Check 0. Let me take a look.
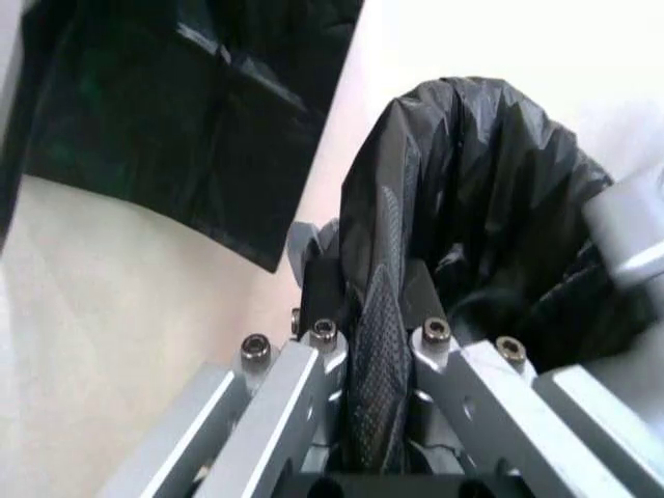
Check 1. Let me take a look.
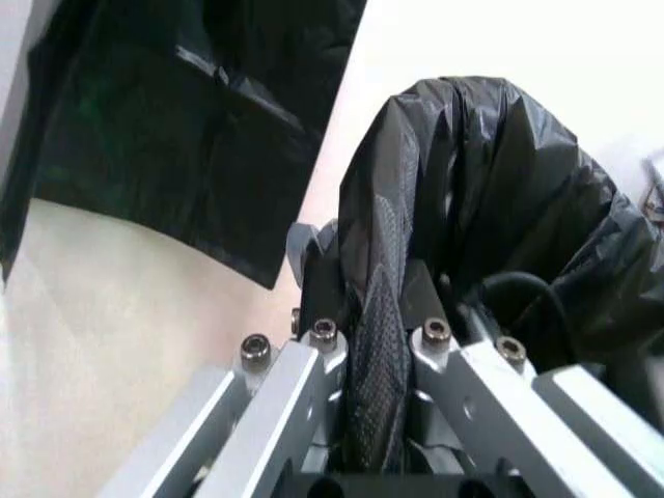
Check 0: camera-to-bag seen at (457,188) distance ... 0.140 m.
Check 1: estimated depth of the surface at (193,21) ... 0.221 m.
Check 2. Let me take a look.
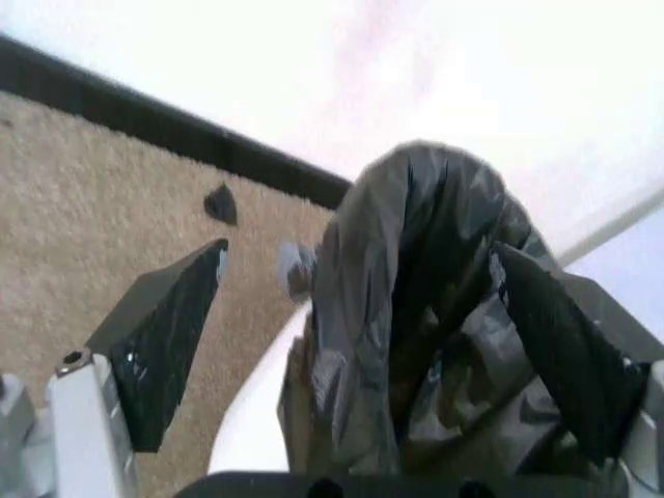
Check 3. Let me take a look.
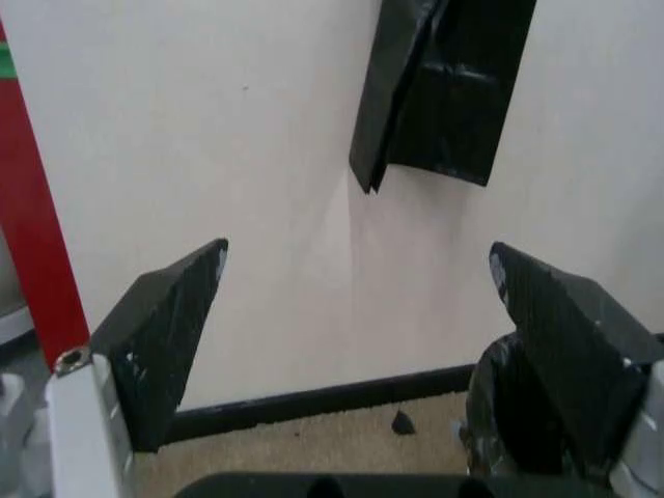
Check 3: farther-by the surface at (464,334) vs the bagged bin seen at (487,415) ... 0.338 m.
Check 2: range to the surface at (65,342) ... 0.287 m.
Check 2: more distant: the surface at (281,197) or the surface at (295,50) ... The surface at (281,197).
